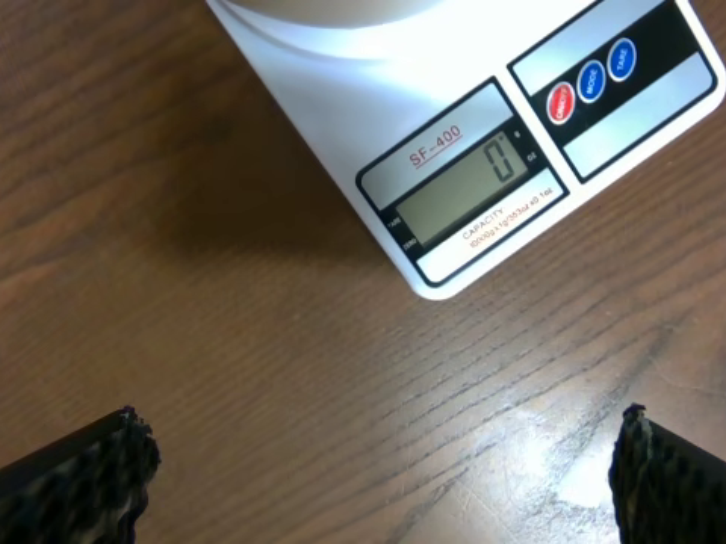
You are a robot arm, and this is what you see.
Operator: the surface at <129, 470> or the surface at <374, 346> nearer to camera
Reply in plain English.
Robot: I'd say the surface at <129, 470>.
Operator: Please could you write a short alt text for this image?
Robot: White SF-400 digital scale on a brown tabletop, seen from above between dark gripper fingers.
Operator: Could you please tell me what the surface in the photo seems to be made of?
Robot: It seems to be made of brown wood, or something with a wood-grain finish.
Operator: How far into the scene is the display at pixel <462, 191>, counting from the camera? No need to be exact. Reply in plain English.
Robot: It's 19 cm away.
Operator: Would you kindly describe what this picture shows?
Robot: A white digital scale sits on a brown wood-grain surface, with two dark, textured gripper fingers reaching in from the bottom corners.
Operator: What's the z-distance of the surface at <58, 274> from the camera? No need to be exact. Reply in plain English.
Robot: 22 cm, roughly.
